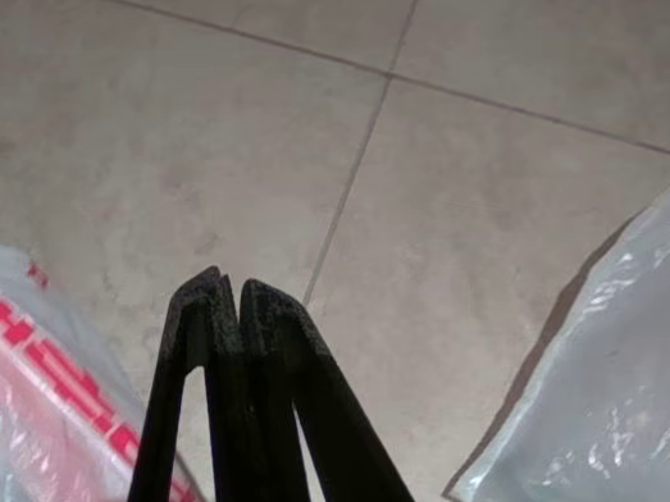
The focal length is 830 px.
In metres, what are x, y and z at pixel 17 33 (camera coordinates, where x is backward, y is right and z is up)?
(-0.588, -0.230, 0.159)

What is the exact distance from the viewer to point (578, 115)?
0.59 m

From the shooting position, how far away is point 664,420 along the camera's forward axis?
1.436ft

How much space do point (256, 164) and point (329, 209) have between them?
0.189 ft

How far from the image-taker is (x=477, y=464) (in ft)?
1.51

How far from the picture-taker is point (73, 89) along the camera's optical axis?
572 mm

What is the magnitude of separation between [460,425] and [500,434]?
0.135 ft

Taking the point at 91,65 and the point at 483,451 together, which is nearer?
the point at 483,451

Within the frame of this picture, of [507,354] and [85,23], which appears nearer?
[507,354]

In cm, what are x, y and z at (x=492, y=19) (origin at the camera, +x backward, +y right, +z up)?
(-61.8, 10.3, 15.7)

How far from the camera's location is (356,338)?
0.52 metres

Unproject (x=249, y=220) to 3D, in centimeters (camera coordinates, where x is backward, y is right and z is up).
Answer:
(-54.2, -5.7, 1.9)

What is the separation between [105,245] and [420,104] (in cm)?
23.0

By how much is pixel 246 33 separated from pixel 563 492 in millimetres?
365

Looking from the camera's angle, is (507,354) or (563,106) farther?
(563,106)

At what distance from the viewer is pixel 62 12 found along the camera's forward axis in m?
0.60

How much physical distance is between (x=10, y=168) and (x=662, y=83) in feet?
1.43

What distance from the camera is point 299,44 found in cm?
59.9

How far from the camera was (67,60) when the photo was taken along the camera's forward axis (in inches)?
22.90

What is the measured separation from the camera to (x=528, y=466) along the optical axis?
1.487 feet

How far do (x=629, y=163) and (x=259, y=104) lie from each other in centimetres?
24.0
